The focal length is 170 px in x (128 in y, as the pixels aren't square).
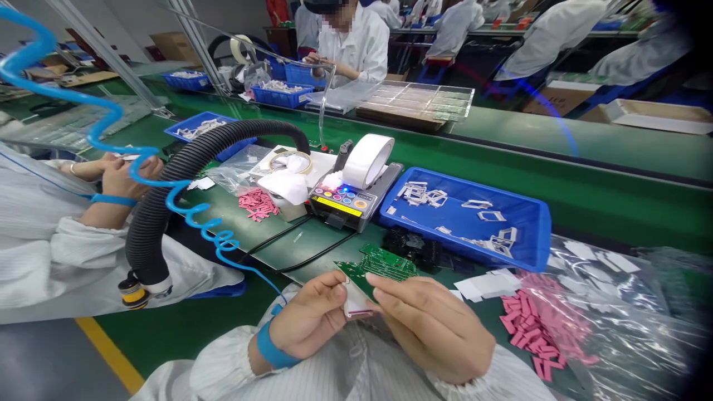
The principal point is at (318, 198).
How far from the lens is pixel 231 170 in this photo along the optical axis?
41.4 centimetres

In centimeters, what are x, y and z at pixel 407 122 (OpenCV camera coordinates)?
(31.8, -35.9, 61.9)

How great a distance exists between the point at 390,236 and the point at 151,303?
0.730 metres

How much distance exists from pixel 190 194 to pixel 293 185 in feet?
1.157

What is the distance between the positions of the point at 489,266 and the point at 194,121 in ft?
3.100

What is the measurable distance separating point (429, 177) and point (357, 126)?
50.9 cm

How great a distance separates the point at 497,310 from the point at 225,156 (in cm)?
74.5

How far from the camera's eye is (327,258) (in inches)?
13.17

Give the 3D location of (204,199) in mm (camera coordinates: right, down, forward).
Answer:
(-306, 5, 467)

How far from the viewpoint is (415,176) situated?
0.401 meters

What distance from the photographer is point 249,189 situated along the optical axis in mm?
439

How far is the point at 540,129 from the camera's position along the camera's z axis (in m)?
0.591

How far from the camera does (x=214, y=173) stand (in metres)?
0.486

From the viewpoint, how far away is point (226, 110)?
1000 mm

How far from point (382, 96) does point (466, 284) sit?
0.872 m

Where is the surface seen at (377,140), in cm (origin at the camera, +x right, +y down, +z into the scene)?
(7.5, -9.5, 21.7)

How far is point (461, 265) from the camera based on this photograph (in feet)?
1.033

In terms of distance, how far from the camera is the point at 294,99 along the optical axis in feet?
2.420
